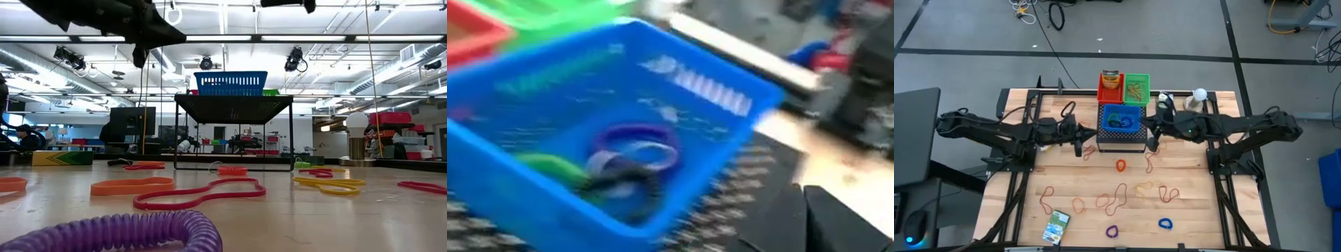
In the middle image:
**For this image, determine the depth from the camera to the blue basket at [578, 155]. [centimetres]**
26.1

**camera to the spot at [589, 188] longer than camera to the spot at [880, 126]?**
No

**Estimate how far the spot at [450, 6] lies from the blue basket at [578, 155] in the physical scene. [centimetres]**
10.2

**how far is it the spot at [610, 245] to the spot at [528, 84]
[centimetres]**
11.0

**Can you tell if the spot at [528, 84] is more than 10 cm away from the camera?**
Yes

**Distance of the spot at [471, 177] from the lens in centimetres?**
19.6

